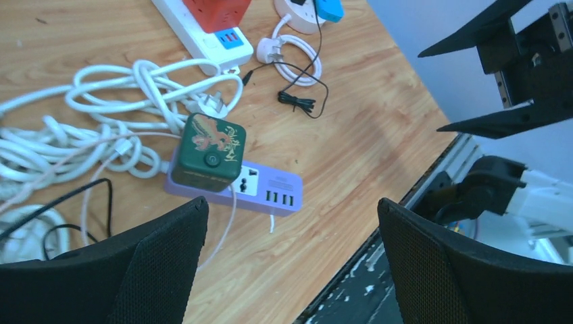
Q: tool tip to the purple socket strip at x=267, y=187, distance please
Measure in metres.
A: 0.200 m
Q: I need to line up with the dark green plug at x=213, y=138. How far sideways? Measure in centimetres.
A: left by 7.2 cm
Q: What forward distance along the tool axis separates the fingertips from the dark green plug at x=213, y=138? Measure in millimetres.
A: 106 mm
